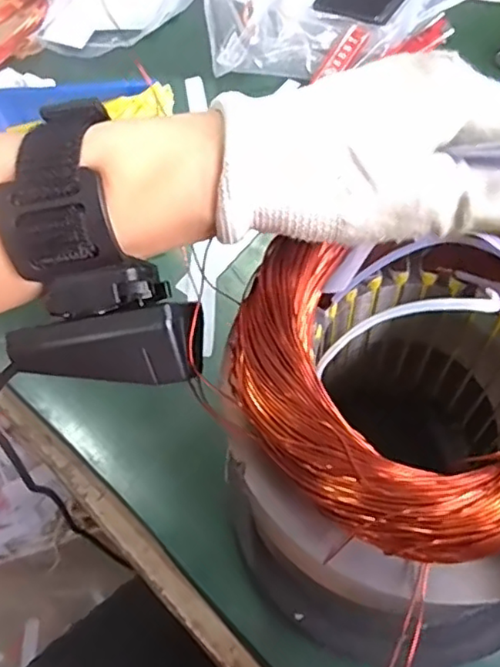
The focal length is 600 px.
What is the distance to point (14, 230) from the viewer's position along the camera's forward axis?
19.2 centimetres

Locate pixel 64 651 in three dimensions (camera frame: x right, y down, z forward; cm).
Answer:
(-17.2, 29.1, 58.6)

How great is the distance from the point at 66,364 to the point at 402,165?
0.454 feet

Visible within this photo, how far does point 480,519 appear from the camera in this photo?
0.567 ft

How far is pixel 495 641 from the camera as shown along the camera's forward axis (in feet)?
1.04

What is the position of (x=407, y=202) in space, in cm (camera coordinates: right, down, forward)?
(4.8, -4.1, 18.2)

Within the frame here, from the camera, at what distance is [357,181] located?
18.2 cm

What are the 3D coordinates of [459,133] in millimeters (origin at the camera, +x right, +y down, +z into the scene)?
(69, -66, 192)

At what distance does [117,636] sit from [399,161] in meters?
0.57

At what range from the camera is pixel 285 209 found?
0.616 ft

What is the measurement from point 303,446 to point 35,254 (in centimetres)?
10.4

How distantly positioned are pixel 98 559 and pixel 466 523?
1.14m

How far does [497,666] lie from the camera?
0.32 metres

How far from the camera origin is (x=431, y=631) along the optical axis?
1.057ft

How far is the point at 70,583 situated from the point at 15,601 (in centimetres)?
10.1

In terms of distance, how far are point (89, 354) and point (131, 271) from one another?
1.35 inches

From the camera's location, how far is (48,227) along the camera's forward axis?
188mm

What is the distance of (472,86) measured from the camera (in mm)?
190
